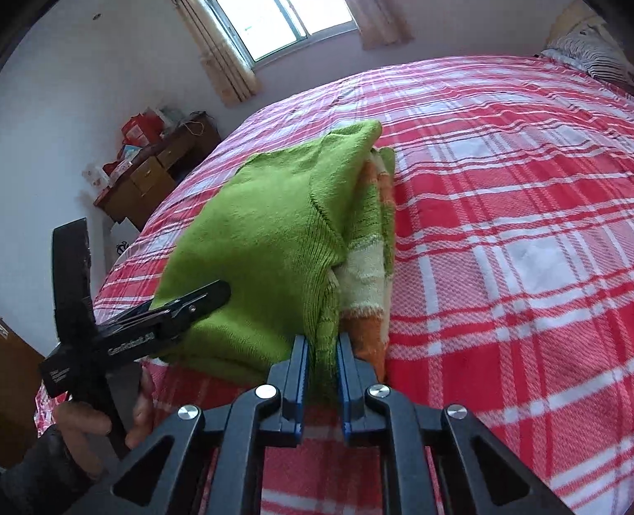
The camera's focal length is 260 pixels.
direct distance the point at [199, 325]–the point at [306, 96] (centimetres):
103.0
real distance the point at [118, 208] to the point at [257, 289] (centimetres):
197.2
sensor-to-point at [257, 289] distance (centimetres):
15.1
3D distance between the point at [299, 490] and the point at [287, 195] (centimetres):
18.6
